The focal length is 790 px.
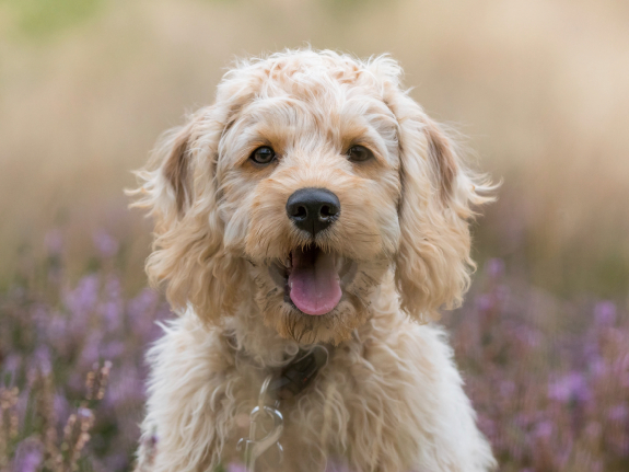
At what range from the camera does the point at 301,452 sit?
285cm

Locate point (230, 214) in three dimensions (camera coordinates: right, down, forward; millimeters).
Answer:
(-308, -80, 2915)

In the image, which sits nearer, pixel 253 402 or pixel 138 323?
pixel 253 402

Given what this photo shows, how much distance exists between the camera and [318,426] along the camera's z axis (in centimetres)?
286

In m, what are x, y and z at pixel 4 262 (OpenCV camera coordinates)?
(-1.91, 0.16, 4.98)

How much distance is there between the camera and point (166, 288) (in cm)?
306

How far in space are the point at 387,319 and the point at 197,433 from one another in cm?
84

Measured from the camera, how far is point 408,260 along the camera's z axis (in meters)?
2.92

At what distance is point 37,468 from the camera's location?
2.72 m

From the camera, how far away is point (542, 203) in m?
5.25

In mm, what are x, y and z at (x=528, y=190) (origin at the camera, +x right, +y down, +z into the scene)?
(1455, -313, 5298)

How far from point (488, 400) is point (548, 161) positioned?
78.8 inches

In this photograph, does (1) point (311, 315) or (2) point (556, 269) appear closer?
(1) point (311, 315)

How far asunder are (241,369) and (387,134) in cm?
105

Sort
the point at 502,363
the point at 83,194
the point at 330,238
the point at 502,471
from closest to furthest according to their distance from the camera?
the point at 330,238
the point at 502,471
the point at 502,363
the point at 83,194

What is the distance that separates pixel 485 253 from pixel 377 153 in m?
2.56

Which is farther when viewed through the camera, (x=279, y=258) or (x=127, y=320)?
(x=127, y=320)

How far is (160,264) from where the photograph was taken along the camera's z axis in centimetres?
309

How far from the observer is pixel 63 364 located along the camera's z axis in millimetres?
4228

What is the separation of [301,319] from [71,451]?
0.89 m

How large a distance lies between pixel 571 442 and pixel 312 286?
1644 millimetres

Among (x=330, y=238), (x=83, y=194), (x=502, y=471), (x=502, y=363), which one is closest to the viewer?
(x=330, y=238)

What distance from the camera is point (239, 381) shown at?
2.97 m
